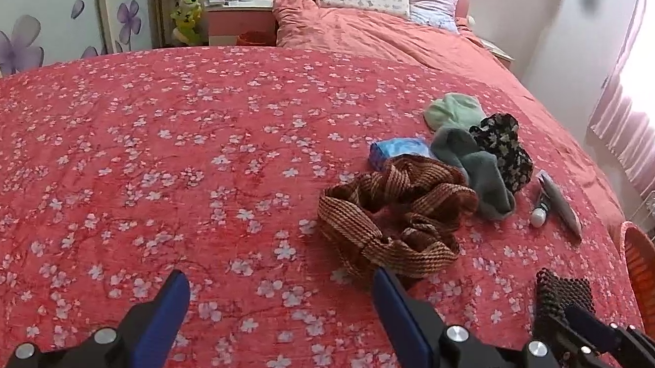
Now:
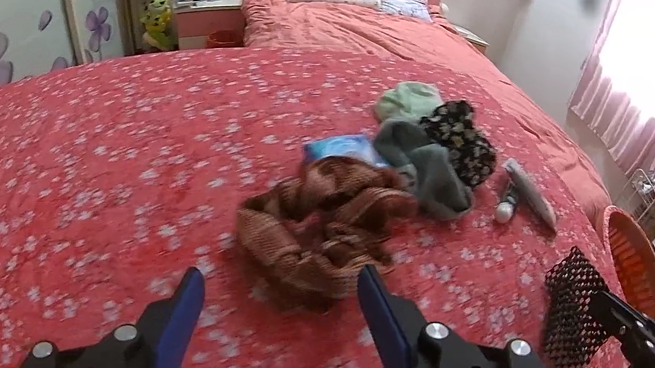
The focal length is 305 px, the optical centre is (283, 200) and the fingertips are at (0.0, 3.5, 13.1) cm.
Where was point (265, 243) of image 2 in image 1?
[352, 228]
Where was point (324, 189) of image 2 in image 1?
[403, 182]
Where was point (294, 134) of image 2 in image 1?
[356, 134]
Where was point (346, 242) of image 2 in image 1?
[424, 230]
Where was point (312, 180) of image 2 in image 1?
[393, 174]
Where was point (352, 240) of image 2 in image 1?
[430, 228]
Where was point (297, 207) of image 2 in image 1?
[379, 197]
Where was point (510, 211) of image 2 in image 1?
[544, 217]
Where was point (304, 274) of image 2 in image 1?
[387, 257]
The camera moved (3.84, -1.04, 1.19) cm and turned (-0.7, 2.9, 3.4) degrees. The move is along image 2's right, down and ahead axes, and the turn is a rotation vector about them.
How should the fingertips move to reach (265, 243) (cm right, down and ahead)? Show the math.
Match in image 1: (352, 228)
Lens distortion: small
Corrected for the turn = (352, 228) rotated by (0.7, -2.9, -3.4) degrees = (337, 220)
Disparity in x = 337 − 265 = 72 px
Pixels from centre = 337 − 283 = 54 px
Depth = (focal length × move right − pixels from centre × move ahead) ÷ disparity = (305 × 3.84 − 54 × 1.19) ÷ 72 = (1171.2 − 64.26) ÷ 72 = 1106.94 ÷ 72 = 15.4 cm
Right of the camera = (x − centre x) × depth ÷ focal length = (265 − 283) × 15.4 ÷ 305 = -0.9 cm
Down from the camera = (y − centre y) × depth ÷ focal length = (243 − 200) × 15.4 ÷ 305 = 2.2 cm
From the fingertips = (right, down, depth) − fingertips = (-0.9, 2.2, 15.4) − (0.0, 3.5, 13.1) = (-0.9, -1.3, 2.3) cm
Between the fingers? no
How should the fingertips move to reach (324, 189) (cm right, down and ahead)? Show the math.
Match in image 1: (403, 182)
Lens distortion: too large to triangulate
Estimated depth ≈ 15.5 cm
Right of the camera = (x − centre x) × depth ÷ focal length = (324 − 283) × 15.5 ÷ 305 = 2.1 cm
Down from the camera = (y − centre y) × depth ÷ focal length = (189 − 200) × 15.5 ÷ 305 = -0.6 cm
From the fingertips = (right, down, depth) − fingertips = (2.1, -0.6, 15.5) − (0.0, 3.5, 13.1) = (2.1, -4.1, 2.4) cm
Between the fingers? no
